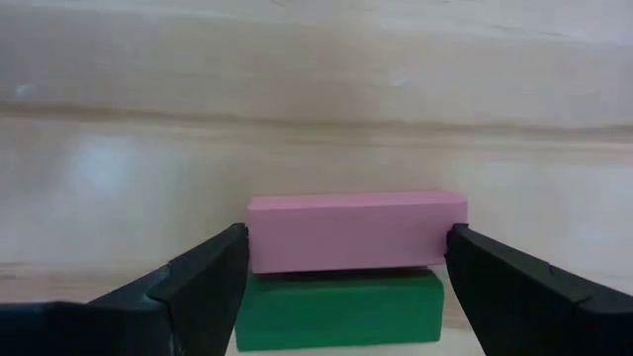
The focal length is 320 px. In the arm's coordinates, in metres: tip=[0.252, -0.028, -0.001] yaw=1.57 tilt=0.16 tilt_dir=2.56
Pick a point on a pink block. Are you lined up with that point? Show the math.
Pink block: pixel (356, 229)
Where the gripper would land: (348, 236)
Gap right in the image ≈ 0.001 m
Gap up in the image ≈ 0.005 m
Image right, in the arm's axes = (cos(yaw), sin(yaw)) = (cos(1.57), sin(1.57)) = (0.001, 1.000)
Image up, in the arm's axes = (-sin(yaw), cos(yaw)) = (-1.000, 0.001)
Move = gap right · image right + gap up · image up = 0.001 · (0.001, 1.000) + 0.005 · (-1.000, 0.001) = (-0.005, 0.001) m
Target = tip + move = (0.252, -0.028) + (-0.005, 0.001) = (0.247, -0.027) m
Distance to move = √((-0.005)² + 0.001²) = 0.005 m
Lined up (within 0.02 m)? 0.005 < 0.02, so yes
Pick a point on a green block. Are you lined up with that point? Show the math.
Green block: pixel (336, 309)
Where the gripper would land: (348, 236)
Gap right in the image ≈ -0.005 m
Gap up in the image ≈ -0.024 m
Image right, in the arm's axes = (cos(yaw), sin(yaw)) = (cos(1.57), sin(1.57)) = (0.001, 1.000)
Image up, in the arm's axes = (-sin(yaw), cos(yaw)) = (-1.000, 0.001)
Move = gap right · image right + gap up · image up = -0.005 · (0.001, 1.000) + (-0.024) · (-1.000, 0.001) = (0.024, -0.005) m
Target = tip + move = (0.252, -0.028) + (0.024, -0.005) = (0.276, -0.033) m
Distance to move = √(0.024² + (-0.005)²) = 0.025 m
Lined up (within 0.02 m)? 0.025 ≥ 0.02, so no
